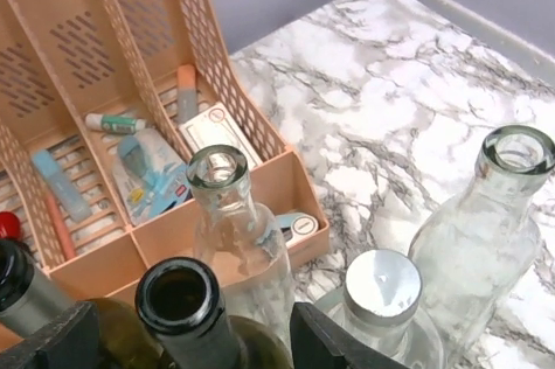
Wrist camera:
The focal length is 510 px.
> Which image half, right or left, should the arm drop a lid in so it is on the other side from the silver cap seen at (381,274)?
left
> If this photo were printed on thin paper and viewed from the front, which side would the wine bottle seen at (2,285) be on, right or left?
left
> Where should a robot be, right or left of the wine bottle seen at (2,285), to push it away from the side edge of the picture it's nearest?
left
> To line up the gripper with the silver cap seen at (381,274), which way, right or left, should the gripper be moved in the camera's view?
right
